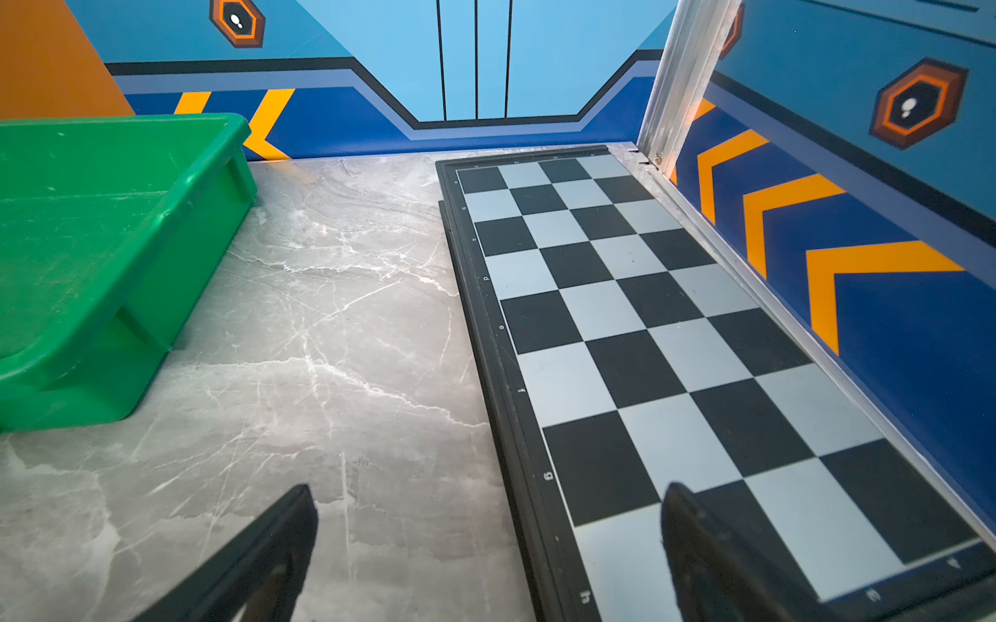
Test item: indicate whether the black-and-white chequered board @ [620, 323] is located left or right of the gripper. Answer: Right.
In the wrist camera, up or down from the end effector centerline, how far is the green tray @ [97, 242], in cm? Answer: 0.4 cm up.
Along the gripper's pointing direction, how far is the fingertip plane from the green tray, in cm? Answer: 20.9 cm.
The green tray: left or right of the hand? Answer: Left.
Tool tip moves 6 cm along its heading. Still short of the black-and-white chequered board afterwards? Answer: Yes.
